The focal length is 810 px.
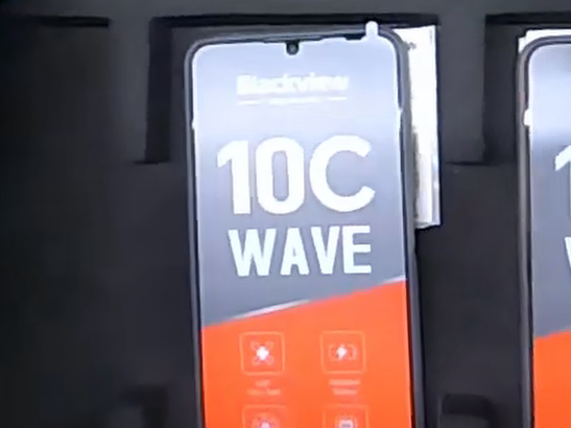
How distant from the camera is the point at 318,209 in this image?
0.29 m

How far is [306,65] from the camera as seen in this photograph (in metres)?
0.28

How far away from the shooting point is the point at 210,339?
297mm

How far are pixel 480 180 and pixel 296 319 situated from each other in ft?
0.27

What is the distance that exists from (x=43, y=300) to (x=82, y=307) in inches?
0.64

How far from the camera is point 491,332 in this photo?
11.29 inches

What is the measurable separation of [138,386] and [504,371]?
0.437 feet

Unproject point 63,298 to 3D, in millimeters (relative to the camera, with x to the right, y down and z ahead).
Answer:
(-81, 31, 323)

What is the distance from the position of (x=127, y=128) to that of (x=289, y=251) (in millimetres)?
71

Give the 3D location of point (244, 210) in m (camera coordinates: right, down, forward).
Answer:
(-0.014, -0.001, 0.292)

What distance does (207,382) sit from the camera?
11.77 inches

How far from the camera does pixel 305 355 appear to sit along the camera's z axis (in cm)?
29.1

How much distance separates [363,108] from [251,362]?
97 millimetres

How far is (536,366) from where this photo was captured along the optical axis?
27.3 cm

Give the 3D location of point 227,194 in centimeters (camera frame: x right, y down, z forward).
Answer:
(-2.0, -0.7, 29.3)

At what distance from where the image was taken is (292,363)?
29.2 cm

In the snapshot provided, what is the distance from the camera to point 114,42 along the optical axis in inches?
11.49

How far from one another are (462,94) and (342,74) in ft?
0.14
